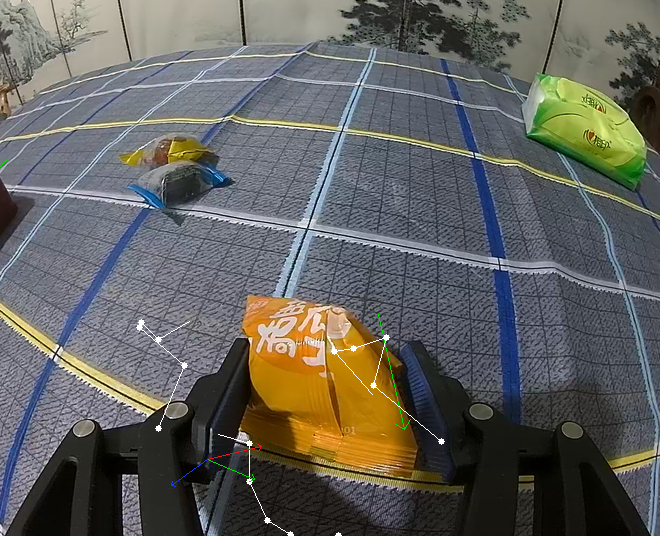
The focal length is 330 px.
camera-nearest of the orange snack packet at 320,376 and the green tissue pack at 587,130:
orange snack packet
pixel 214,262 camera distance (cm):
15.5
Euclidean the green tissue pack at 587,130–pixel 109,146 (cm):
43.6
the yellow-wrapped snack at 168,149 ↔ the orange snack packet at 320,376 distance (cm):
17.7
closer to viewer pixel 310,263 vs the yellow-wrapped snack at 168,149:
pixel 310,263
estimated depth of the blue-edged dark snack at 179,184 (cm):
17.4
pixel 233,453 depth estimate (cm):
10.1
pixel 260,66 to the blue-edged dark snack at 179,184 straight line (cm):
26.9
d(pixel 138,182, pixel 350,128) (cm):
16.0
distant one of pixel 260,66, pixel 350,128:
pixel 260,66
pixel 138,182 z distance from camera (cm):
17.2
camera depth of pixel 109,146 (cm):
23.5
